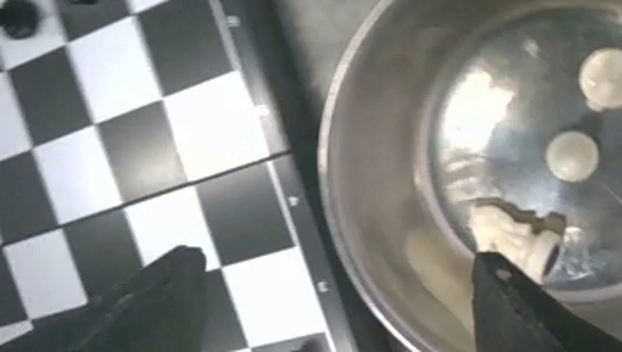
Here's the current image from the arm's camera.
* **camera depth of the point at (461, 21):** 23.4 centimeters
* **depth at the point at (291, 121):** 26.4 centimeters
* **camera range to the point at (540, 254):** 23.9 centimeters
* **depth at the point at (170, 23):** 27.1 centimeters
